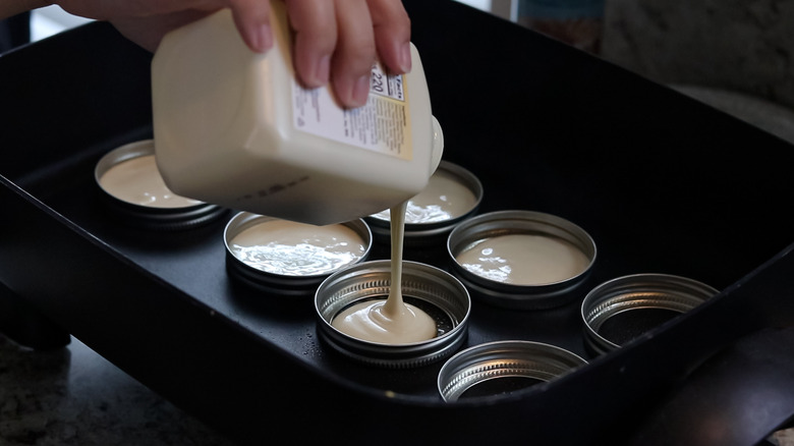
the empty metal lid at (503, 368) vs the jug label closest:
jug label
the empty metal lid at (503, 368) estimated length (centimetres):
8.4
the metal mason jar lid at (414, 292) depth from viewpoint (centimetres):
89.1
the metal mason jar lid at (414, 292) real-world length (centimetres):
9.2
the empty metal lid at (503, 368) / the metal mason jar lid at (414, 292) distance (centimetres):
8.8
